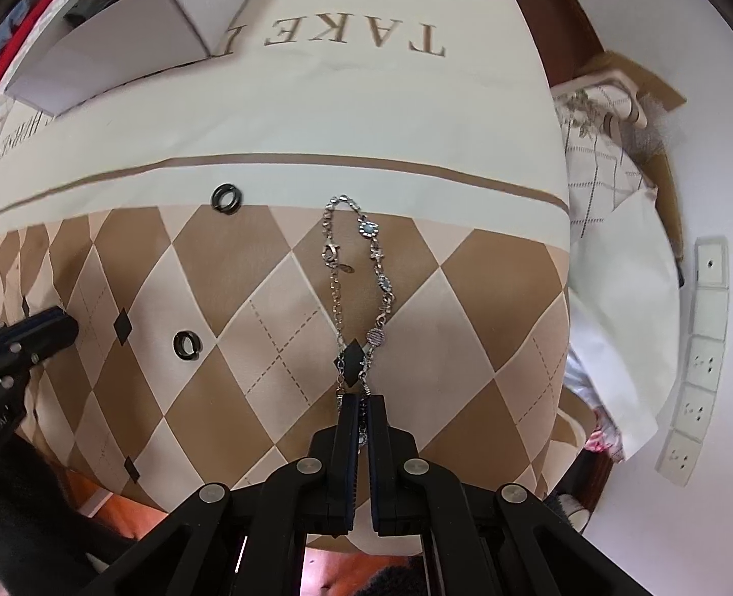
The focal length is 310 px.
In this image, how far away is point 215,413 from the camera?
0.407 ft

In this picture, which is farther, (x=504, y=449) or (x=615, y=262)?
(x=615, y=262)

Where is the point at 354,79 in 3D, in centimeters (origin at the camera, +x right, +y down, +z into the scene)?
(-0.5, -10.6, 12.5)

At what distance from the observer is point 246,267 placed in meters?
0.12

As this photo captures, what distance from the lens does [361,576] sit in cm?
56.4

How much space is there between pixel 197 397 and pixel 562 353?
0.560ft

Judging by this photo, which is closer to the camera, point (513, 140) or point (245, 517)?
point (245, 517)

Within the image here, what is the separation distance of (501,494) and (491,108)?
6.22 inches

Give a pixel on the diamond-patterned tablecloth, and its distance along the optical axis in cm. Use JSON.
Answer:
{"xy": [275, 303], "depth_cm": 12.4}

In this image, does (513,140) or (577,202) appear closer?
(513,140)

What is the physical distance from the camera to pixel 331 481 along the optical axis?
0.07 m

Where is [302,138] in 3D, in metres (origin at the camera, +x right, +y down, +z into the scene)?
(-0.028, -0.071, 0.125)

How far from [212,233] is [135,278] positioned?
5.0 centimetres

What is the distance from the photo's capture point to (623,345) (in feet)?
1.16

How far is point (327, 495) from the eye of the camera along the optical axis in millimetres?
68

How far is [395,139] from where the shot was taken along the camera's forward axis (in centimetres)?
12.5

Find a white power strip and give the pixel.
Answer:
(702, 359)

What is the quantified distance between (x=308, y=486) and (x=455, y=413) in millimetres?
77

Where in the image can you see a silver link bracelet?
[361, 272]

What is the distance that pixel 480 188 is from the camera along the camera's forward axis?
4.90 inches
